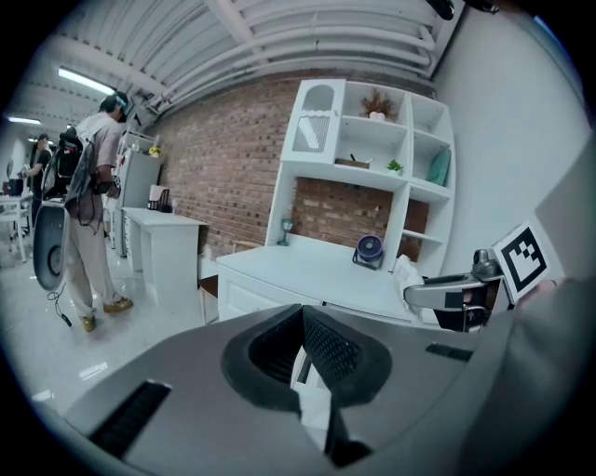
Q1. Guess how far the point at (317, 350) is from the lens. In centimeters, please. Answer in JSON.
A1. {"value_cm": 7.9}

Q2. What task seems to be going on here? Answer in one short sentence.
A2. You seem to be handling a white item near a white desk with shelves.

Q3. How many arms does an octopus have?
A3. Eight arms

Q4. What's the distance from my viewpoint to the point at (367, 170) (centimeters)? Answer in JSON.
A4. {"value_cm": 63.4}

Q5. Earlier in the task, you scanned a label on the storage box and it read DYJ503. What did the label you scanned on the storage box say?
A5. The label on the storage box said DYJ503.

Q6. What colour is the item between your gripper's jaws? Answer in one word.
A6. White

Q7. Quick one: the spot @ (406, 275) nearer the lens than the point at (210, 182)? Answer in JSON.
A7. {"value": true}

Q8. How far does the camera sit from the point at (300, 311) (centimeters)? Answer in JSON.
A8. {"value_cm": 9.9}

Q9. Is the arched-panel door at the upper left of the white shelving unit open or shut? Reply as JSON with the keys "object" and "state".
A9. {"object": "arched-panel door", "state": "shut"}

